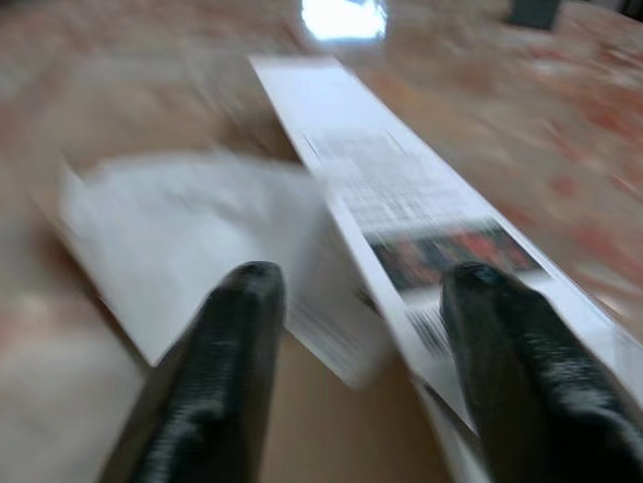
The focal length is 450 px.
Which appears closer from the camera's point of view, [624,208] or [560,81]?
[624,208]

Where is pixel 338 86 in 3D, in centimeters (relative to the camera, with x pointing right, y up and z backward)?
(1.1, 9.4, -27.2)

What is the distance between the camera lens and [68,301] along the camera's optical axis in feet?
0.552

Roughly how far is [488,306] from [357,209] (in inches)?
3.48

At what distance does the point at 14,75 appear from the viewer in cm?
37.9

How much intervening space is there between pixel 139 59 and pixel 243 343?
0.424 m

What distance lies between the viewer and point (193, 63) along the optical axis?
410 mm

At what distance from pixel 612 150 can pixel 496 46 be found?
0.788 ft

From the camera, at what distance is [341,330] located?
15.5 centimetres

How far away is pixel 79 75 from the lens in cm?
38.2

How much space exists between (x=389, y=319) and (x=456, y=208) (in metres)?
0.065

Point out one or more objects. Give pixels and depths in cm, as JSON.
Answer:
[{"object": "paper", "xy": [182, 233], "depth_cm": 17.3}, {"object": "carton", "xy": [414, 188], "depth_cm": 17.7}]

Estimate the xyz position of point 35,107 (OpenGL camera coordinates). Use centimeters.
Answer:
(-20.9, 9.8, -33.0)

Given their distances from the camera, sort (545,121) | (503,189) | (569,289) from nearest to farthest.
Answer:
(569,289)
(503,189)
(545,121)

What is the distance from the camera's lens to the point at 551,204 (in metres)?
0.250

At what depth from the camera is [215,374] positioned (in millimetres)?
63

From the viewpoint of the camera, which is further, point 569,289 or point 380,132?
point 380,132

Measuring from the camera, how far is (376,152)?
0.661 feet
